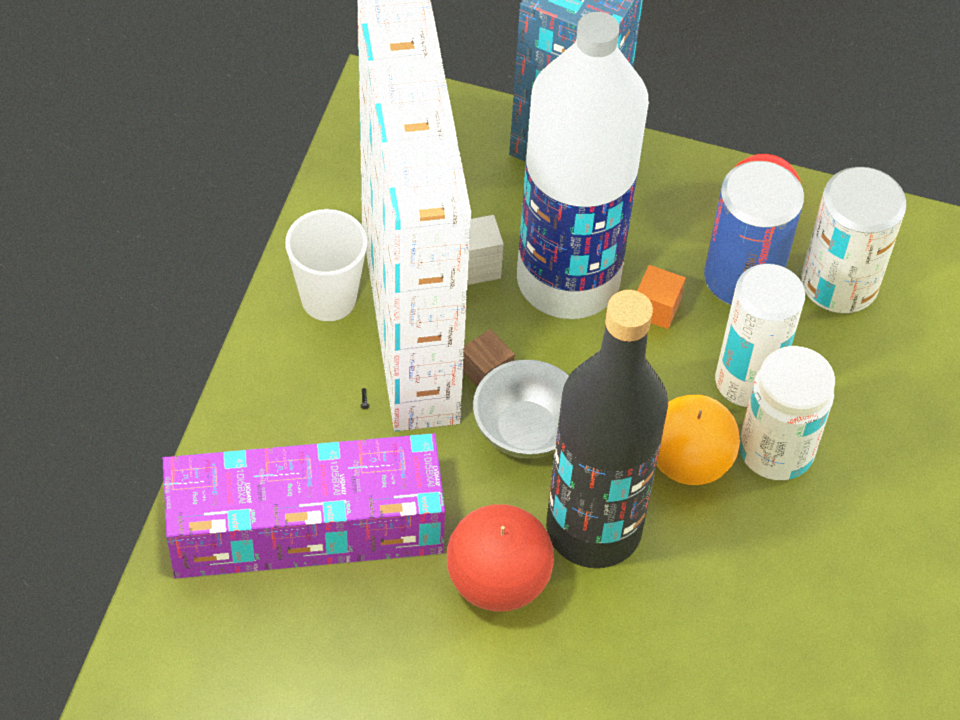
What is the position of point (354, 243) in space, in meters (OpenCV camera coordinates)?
(-0.102, -0.095, 1.747)

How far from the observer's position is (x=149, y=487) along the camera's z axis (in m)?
2.683

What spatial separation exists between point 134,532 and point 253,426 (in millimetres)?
976

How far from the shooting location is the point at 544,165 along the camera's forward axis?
1.634 meters

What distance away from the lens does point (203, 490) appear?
5.264 feet

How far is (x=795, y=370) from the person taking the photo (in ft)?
5.348

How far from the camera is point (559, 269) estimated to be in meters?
1.728

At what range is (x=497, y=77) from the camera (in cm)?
306.7

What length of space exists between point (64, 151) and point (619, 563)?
154.2cm

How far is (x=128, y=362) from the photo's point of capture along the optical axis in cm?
278.3

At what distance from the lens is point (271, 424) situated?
5.637 ft

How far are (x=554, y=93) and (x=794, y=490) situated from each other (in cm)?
37.7

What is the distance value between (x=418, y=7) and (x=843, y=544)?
531 millimetres

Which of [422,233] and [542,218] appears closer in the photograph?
[422,233]

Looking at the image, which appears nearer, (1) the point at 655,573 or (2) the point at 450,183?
(2) the point at 450,183

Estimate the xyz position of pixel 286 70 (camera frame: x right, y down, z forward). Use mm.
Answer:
(-277, -414, 3061)
